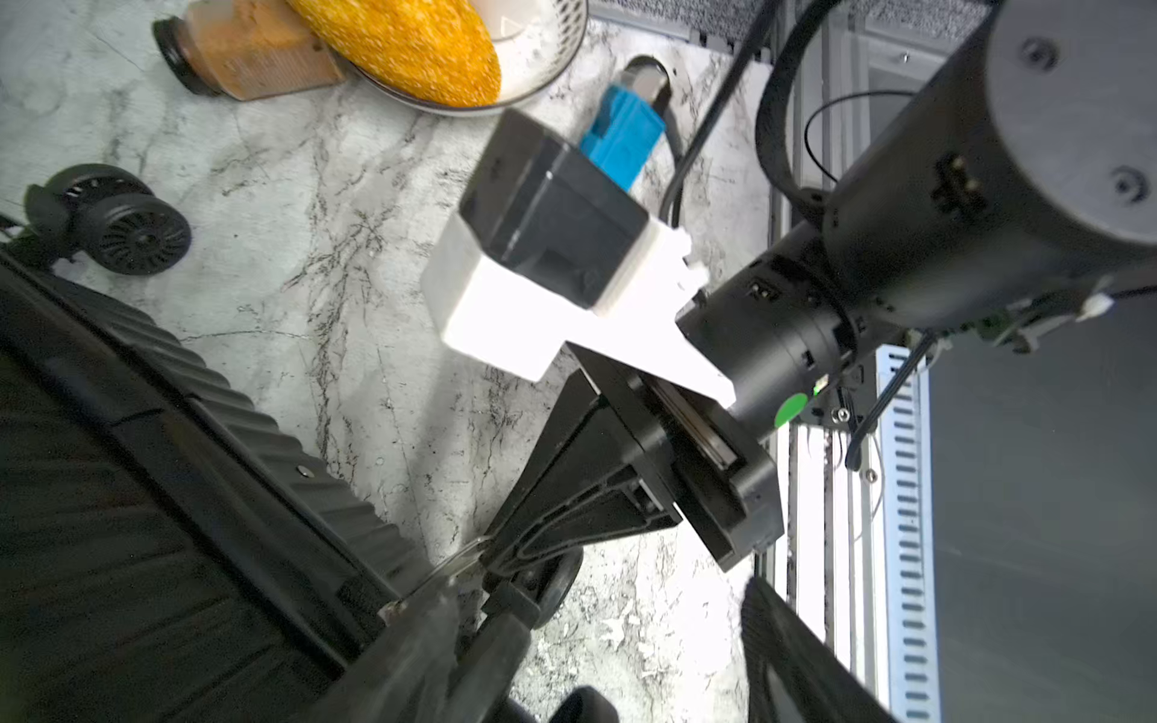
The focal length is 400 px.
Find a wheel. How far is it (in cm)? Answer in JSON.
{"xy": [134, 234], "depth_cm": 24.7}
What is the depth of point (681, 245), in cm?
9.5
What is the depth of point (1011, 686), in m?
0.305
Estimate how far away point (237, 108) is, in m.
0.302
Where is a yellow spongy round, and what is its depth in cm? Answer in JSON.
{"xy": [419, 43], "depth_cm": 26.3}
